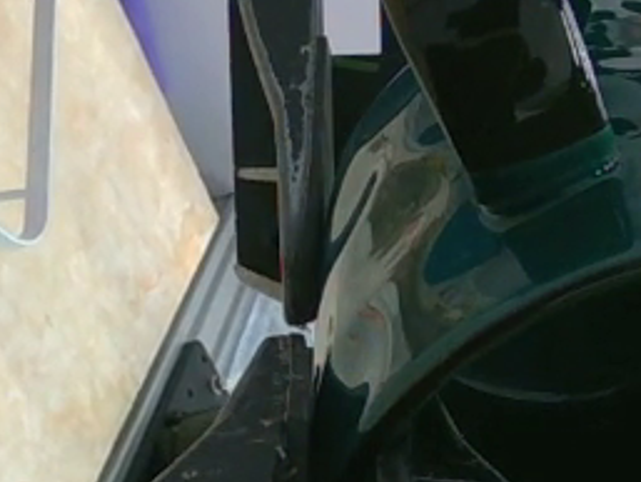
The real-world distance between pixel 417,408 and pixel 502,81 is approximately 4 centimeters.
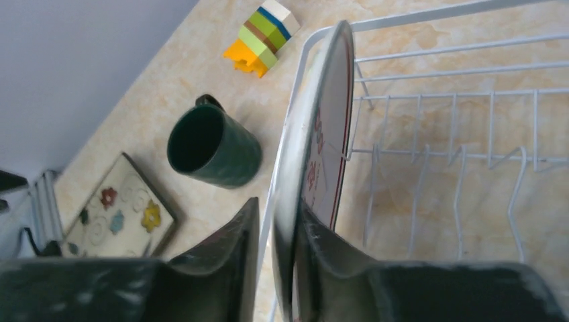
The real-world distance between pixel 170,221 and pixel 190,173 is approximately 12 centimeters.
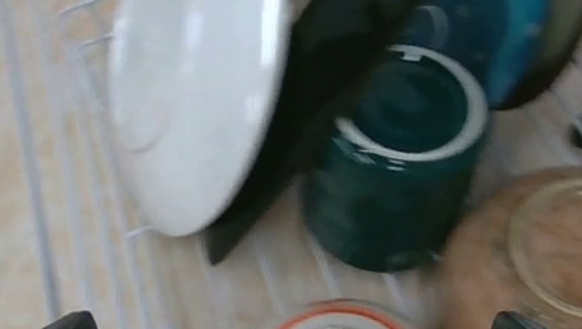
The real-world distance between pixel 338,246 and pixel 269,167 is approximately 6 centimeters.
